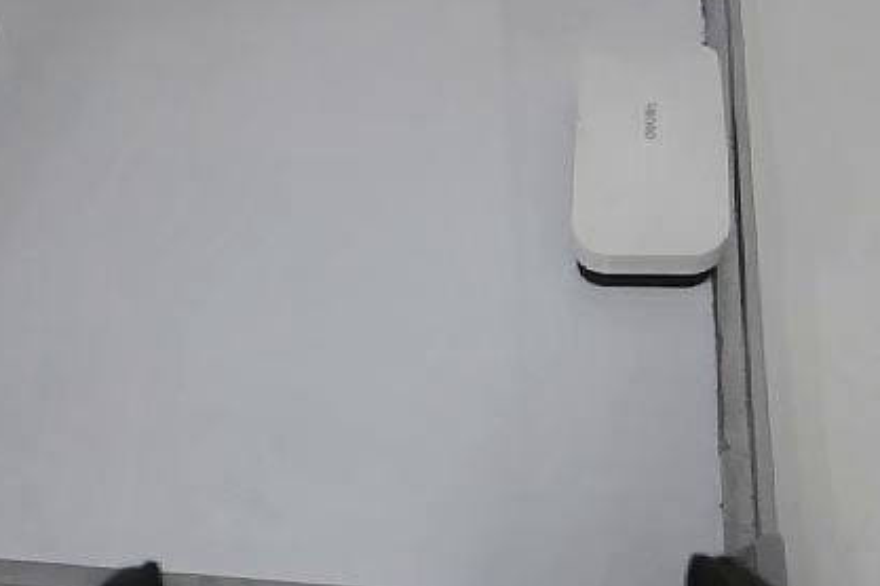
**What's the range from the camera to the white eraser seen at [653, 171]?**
43.5 centimetres

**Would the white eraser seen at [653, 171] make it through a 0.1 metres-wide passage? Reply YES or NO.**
YES

